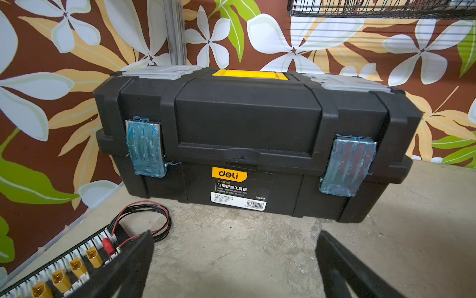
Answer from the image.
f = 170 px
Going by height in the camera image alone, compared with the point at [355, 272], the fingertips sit higher.
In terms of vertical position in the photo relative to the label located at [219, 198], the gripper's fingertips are further down.
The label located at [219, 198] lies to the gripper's left.
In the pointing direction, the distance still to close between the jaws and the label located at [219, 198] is 5.3 in.
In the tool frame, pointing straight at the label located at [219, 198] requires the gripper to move down.
